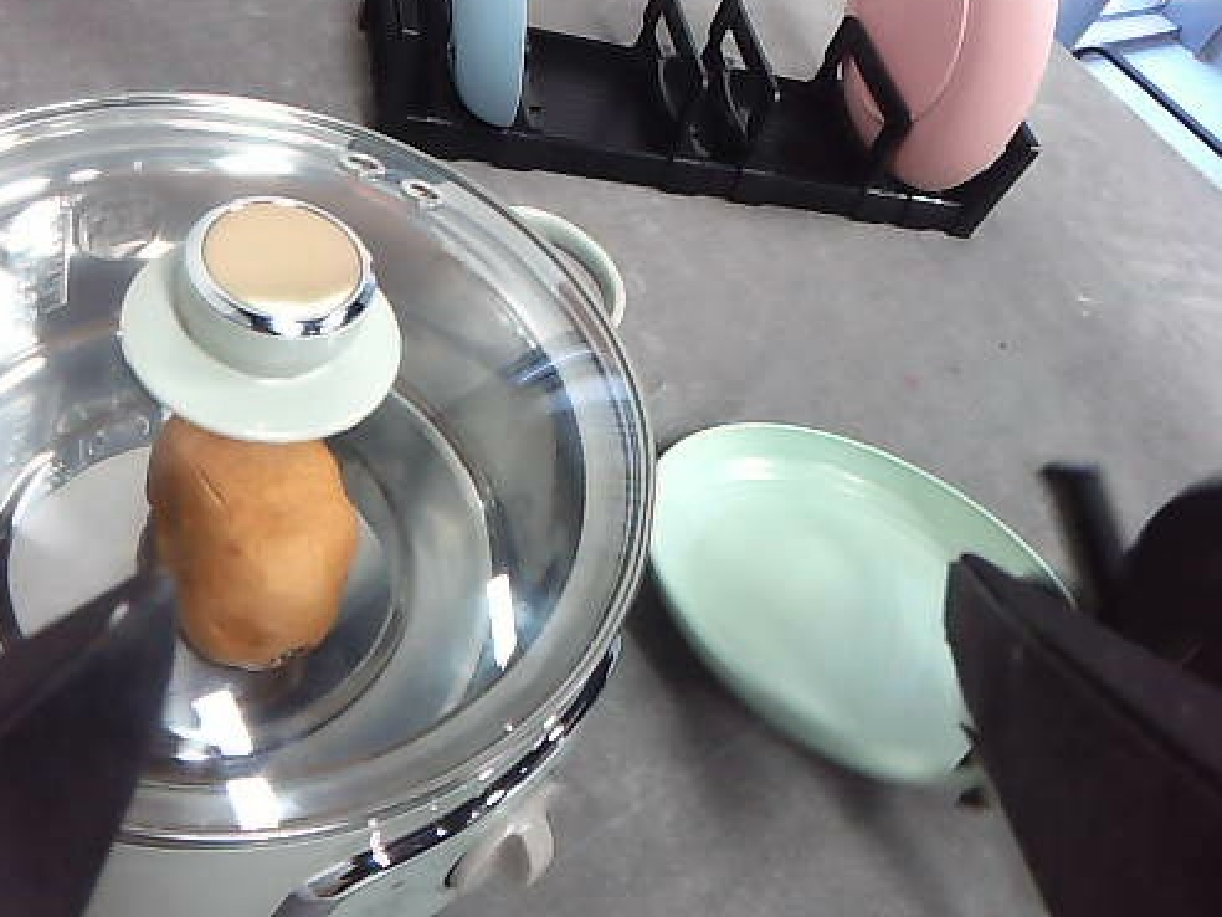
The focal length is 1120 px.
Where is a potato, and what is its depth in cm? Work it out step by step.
Location: (257, 520)
Endpoints: (155, 534), (351, 566)
Size in pixels = √((351 - 155)² + (566 - 534)²) = 199 px
True size ≈ 6.1 cm
Depth = focal length × true size / size in pixels = 1120 × 6.1 / 199 = 34.3 cm
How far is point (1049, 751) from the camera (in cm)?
10.3
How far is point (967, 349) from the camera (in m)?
0.686
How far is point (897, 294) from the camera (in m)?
0.699
